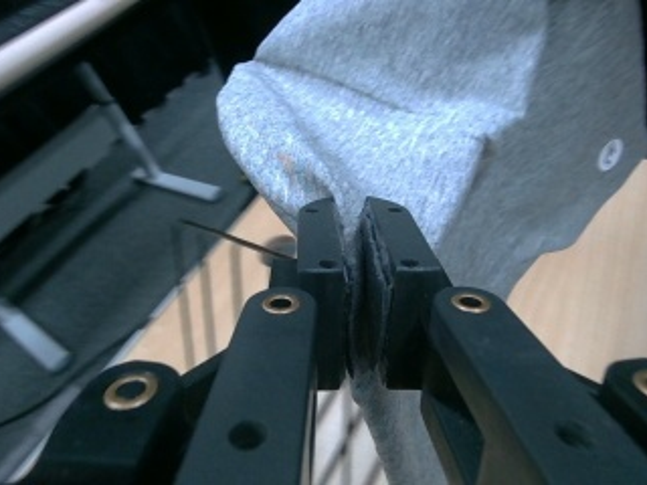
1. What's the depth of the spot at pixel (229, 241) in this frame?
21.8 in.
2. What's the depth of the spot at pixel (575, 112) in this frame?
6.9 in.
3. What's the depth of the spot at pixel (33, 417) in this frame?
49.4 in.
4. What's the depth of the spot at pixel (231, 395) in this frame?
2.2 in.
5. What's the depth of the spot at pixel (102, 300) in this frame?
58.6 in.
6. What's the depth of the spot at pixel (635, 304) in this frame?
14.7 in.
